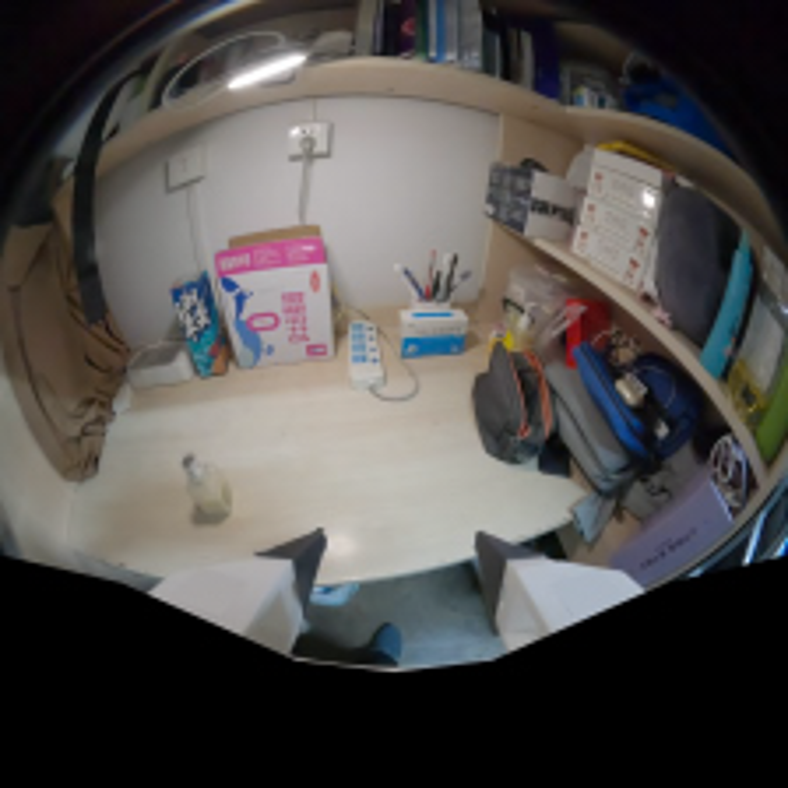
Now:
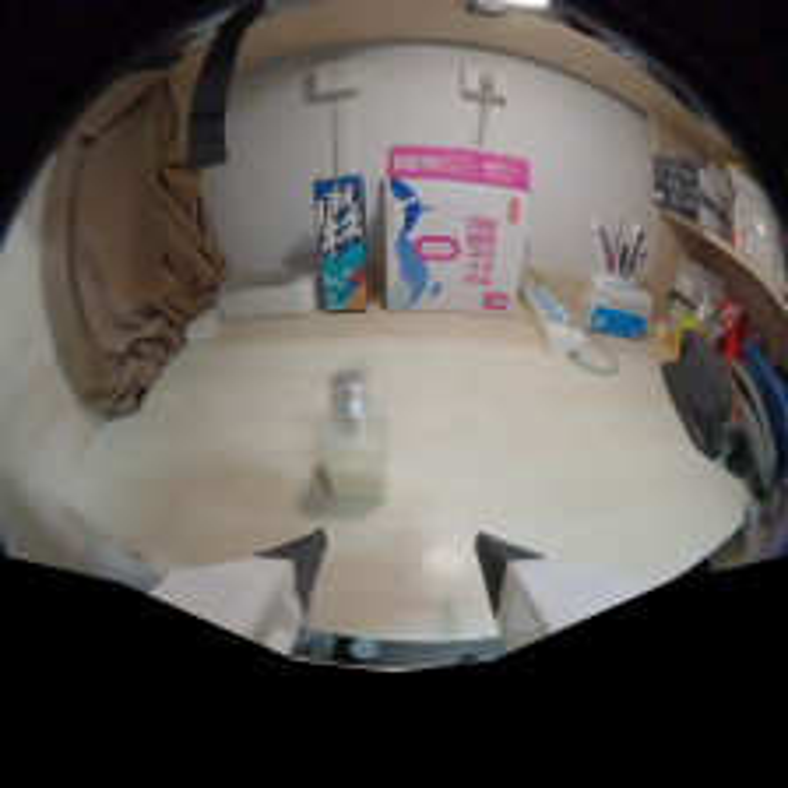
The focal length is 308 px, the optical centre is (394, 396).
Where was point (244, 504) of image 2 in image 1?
[166, 523]
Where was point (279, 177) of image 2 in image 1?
[155, 264]
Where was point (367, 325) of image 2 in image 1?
[226, 386]
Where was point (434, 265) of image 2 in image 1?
[264, 334]
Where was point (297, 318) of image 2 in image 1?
[182, 384]
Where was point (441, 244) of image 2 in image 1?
[266, 318]
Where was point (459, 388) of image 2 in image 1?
[277, 434]
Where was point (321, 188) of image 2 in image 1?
[176, 292]
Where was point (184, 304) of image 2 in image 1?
[108, 387]
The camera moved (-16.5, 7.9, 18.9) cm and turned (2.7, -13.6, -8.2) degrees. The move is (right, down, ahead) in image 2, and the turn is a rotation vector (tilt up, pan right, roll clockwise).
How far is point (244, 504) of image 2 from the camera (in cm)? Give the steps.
Same point in image 1: (166, 523)
Lens distortion: too large to triangulate
Estimated depth: about 23.7 cm
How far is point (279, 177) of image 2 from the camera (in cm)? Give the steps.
Same point in image 1: (155, 264)
Lens distortion: too large to triangulate
Estimated depth: about 48.2 cm
